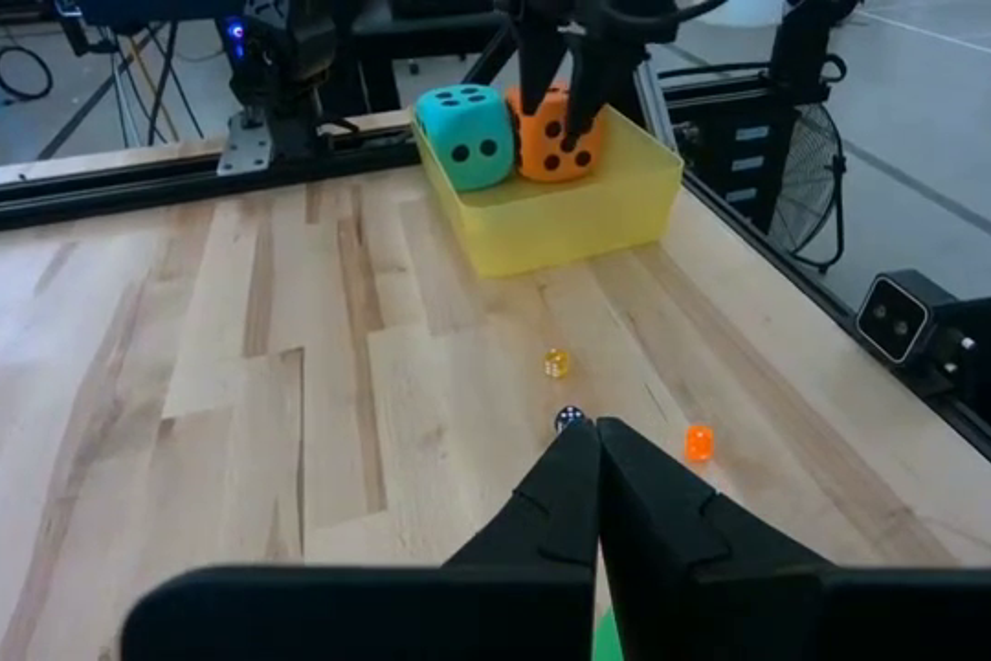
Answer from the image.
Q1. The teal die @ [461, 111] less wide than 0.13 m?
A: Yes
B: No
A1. A

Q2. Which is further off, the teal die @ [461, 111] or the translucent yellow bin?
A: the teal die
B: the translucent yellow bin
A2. A

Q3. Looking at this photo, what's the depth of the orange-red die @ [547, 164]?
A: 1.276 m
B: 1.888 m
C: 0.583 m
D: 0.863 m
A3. C

